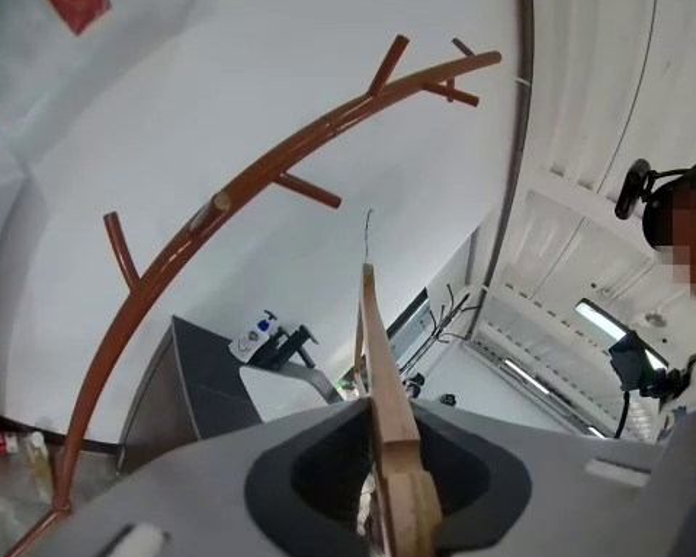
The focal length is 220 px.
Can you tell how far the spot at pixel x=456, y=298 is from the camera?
about 9 ft
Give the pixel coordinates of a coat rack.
x=246, y=182
